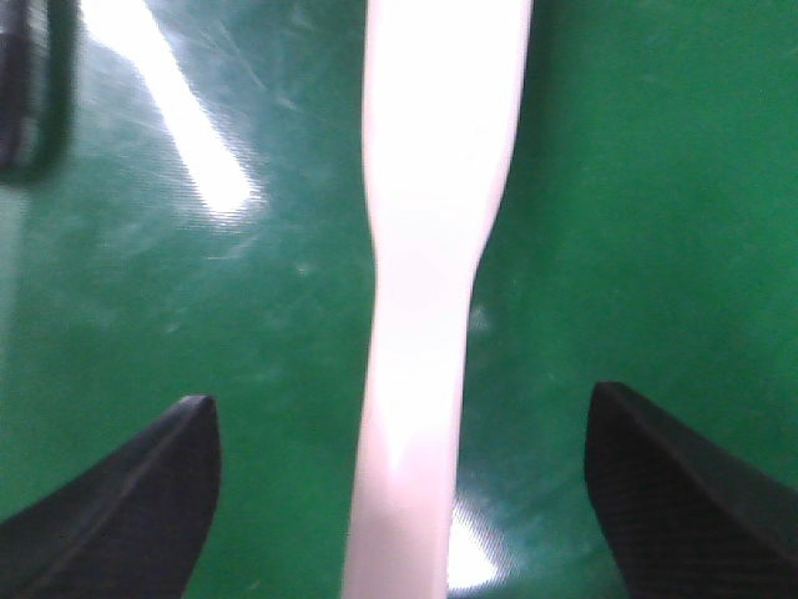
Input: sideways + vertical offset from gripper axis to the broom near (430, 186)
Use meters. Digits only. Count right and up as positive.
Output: (0.008, 0.039)
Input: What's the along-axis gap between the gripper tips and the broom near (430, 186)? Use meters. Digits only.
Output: 0.042
